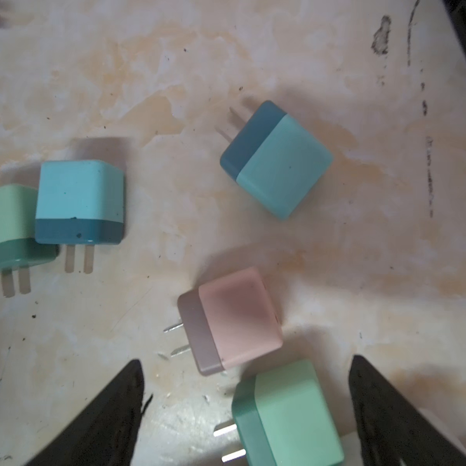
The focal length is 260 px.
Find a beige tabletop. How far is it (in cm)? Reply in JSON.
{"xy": [431, 242], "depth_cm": 14.4}
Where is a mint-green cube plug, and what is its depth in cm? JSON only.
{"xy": [289, 416], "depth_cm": 12.4}
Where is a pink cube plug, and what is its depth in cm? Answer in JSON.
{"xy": [233, 319], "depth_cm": 13.0}
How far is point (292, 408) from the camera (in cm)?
12.5
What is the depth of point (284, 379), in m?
0.13
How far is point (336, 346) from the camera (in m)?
0.15
